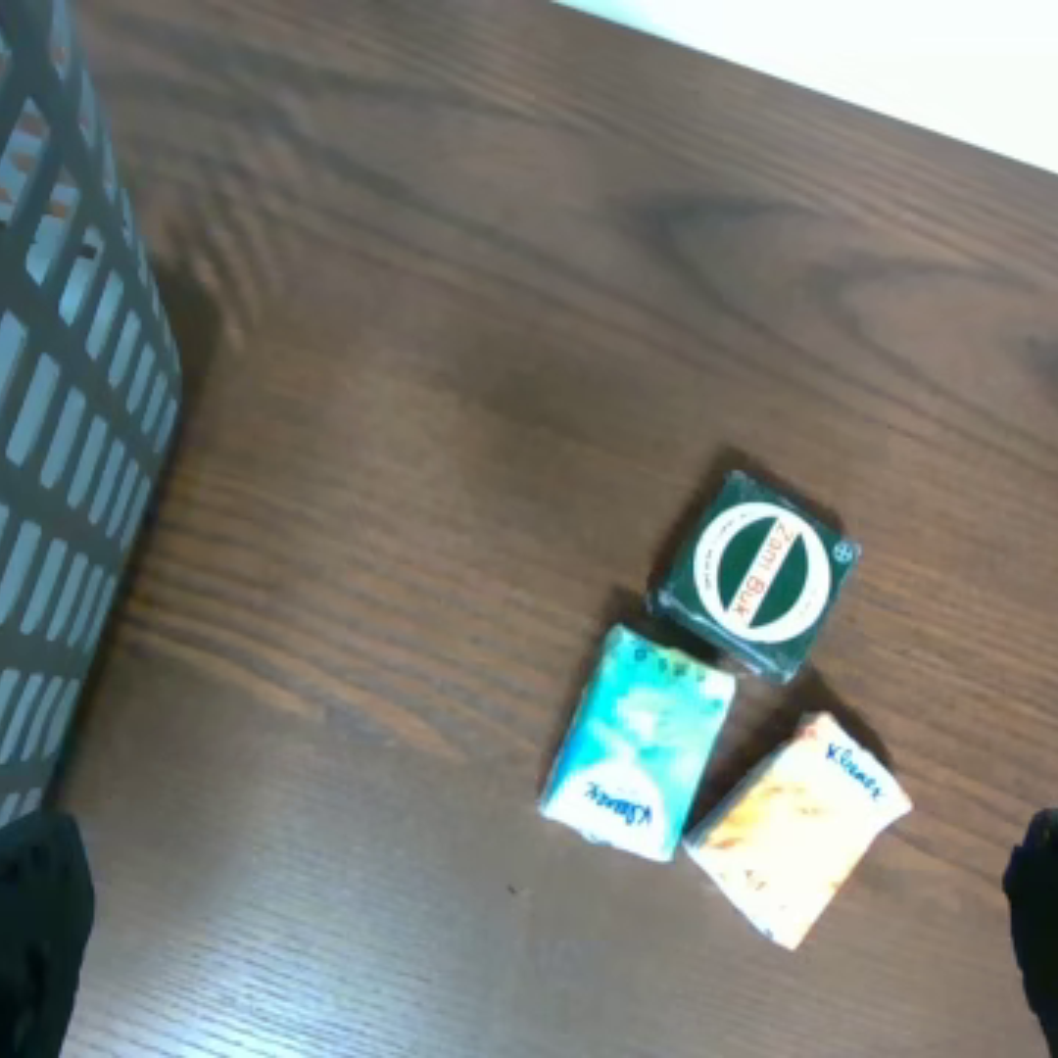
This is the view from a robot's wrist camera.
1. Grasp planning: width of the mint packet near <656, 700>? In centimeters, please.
The mint packet near <656, 700> has a width of 5.0 centimeters.
